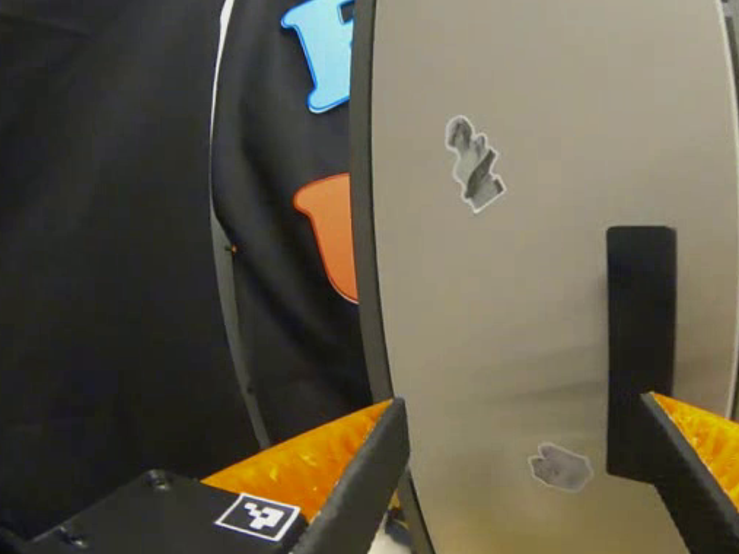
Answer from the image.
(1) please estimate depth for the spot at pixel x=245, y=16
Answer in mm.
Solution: 922 mm
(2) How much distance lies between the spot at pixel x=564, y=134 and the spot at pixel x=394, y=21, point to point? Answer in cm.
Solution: 17.2 cm
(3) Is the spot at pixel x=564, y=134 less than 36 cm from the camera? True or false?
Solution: True
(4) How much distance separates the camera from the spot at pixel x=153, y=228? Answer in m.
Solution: 0.859 m
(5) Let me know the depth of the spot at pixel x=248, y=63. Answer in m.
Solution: 0.947 m
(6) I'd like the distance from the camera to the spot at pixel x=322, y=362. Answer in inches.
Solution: 42.5 in
